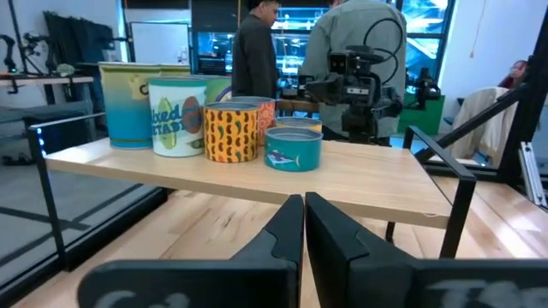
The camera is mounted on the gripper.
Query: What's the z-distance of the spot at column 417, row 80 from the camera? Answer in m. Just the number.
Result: 1.89
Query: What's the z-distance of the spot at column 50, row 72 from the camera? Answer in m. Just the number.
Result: 2.98
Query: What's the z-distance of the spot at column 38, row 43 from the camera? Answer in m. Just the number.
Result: 3.09
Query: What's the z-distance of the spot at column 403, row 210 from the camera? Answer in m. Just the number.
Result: 0.23
